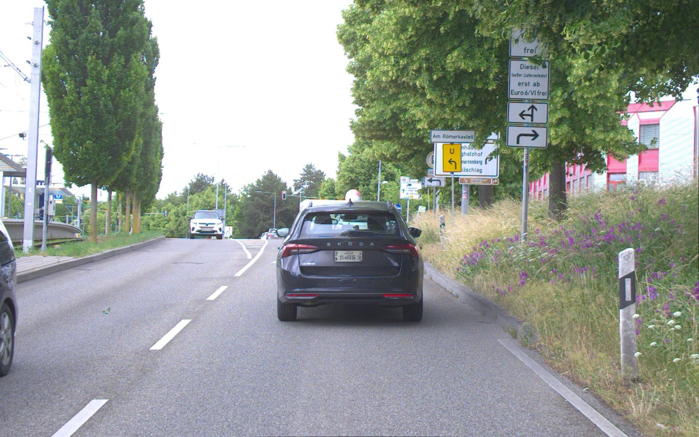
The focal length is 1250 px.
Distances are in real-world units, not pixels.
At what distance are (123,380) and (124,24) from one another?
3305cm

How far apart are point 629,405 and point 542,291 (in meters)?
5.06

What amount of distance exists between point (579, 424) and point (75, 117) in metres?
35.7

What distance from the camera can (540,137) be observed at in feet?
59.7

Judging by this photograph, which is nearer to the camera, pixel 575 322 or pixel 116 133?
pixel 575 322

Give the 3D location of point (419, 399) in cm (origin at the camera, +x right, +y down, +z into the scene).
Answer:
(55, 140, 948)

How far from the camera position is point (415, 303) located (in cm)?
1388

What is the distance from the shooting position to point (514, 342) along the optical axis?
13.2 m

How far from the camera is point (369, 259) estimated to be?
13.9 meters

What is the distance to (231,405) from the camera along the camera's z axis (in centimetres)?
914

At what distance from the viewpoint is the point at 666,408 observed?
8.95 m

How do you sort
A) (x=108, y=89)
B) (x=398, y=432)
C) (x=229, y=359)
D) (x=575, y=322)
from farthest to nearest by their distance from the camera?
(x=108, y=89) → (x=575, y=322) → (x=229, y=359) → (x=398, y=432)

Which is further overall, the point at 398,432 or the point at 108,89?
the point at 108,89

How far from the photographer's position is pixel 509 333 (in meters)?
14.0

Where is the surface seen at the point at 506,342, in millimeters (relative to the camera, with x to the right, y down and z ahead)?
(1678, 1345, 13162)

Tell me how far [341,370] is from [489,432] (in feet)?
9.71

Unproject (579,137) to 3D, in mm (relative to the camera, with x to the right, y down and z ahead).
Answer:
(4547, -1503, 24475)

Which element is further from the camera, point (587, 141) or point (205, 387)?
point (587, 141)

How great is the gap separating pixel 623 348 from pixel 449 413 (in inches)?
128

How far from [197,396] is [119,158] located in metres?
33.5

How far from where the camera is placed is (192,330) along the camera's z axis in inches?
563

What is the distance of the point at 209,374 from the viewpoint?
10.8 metres

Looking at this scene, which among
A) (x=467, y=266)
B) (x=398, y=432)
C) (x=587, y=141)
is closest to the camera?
(x=398, y=432)
